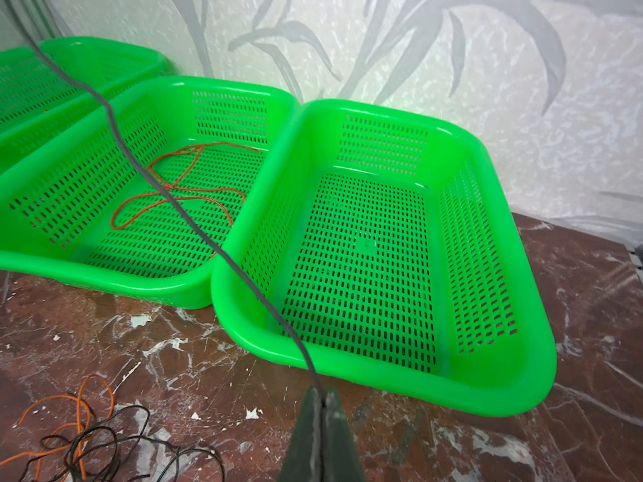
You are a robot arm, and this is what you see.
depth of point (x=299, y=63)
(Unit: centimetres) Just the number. 46.3
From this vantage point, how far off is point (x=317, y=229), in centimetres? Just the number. 37.4
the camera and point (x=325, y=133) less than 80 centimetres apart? yes
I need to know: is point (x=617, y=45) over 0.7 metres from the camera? no
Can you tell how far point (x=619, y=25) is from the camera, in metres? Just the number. 0.312
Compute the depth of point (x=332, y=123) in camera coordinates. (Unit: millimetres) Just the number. 427
